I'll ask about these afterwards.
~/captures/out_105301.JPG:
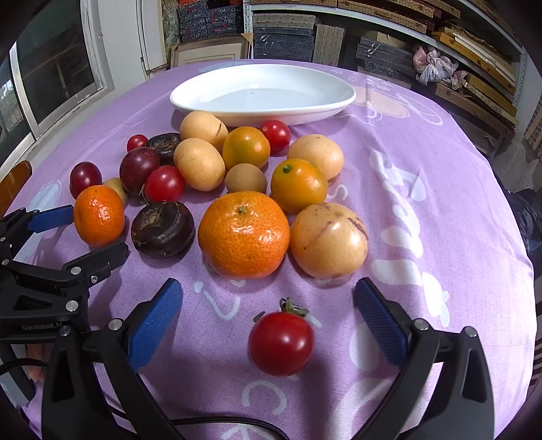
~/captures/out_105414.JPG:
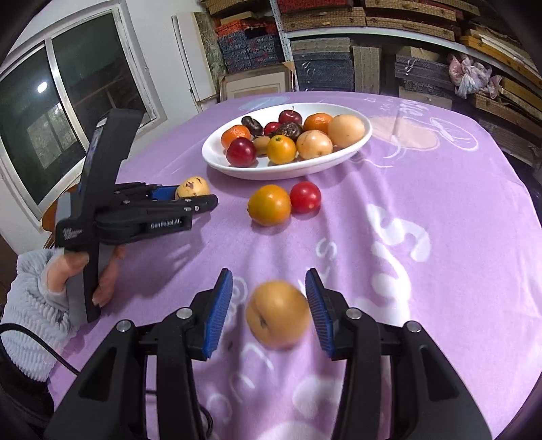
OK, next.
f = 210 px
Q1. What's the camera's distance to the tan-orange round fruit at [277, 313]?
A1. 0.100m, roughly.

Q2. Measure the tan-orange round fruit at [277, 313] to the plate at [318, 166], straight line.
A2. Just about 0.160m.

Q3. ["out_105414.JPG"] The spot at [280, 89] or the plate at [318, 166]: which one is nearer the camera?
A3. It's the plate at [318, 166].

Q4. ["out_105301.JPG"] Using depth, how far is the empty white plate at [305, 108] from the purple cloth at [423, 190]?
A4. Looks like 0.143m.

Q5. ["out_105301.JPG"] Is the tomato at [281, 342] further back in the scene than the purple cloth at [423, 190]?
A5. Nope.

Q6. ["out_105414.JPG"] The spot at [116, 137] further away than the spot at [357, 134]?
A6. Nope.

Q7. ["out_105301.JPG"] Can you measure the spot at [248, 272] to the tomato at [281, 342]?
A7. I get 0.038m.

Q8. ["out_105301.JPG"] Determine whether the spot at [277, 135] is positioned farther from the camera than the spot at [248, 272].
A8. Yep.

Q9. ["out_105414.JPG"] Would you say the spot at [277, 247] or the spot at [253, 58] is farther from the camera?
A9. I'd go with the spot at [253, 58].

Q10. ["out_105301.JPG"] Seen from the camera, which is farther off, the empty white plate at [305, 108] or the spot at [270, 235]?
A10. It would be the empty white plate at [305, 108].

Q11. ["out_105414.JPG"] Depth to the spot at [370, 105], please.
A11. Estimated at 0.417m.

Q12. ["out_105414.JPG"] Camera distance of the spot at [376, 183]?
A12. Its depth is about 0.205m.

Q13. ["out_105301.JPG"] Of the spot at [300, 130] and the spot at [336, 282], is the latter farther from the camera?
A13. Nope.

